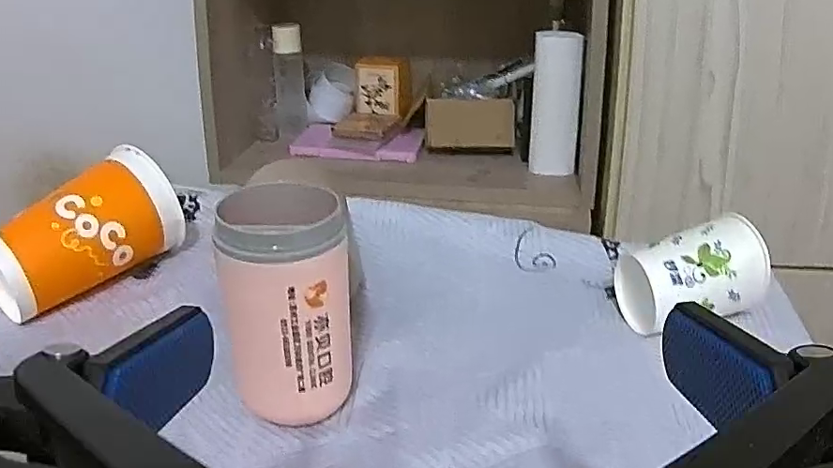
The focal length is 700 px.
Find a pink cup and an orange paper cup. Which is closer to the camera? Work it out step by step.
Pink cup: pixel (284, 234), depth: about 28.8 cm
Orange paper cup: pixel (117, 213), depth: about 43.3 cm
Depths: 28.8 < 43.3
Answer: pink cup
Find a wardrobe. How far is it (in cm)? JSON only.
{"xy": [826, 26], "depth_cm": 64.6}
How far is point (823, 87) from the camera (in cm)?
66.8
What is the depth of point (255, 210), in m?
0.328
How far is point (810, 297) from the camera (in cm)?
74.9
